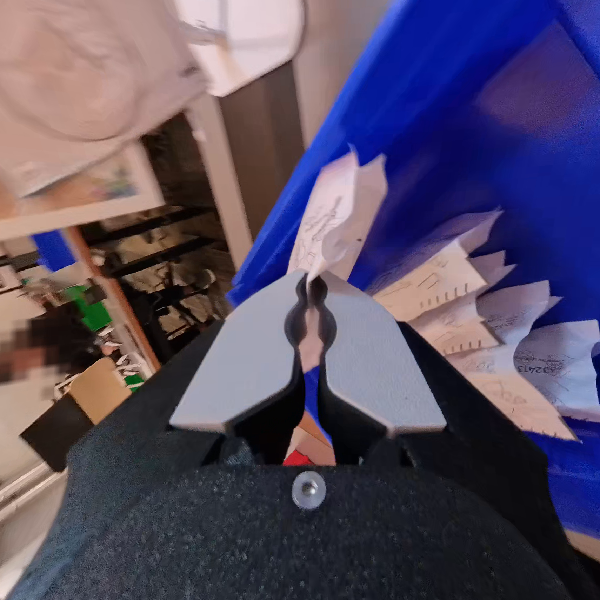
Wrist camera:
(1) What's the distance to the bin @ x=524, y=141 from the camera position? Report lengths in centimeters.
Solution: 14.7 cm
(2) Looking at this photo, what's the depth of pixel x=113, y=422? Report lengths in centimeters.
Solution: 6.5 cm
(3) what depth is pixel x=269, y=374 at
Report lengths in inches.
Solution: 3.0 in
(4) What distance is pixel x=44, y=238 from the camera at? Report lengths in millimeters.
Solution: 1242 mm
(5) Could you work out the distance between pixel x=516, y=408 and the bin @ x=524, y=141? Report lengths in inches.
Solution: 5.6 in
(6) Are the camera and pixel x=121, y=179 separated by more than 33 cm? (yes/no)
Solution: no
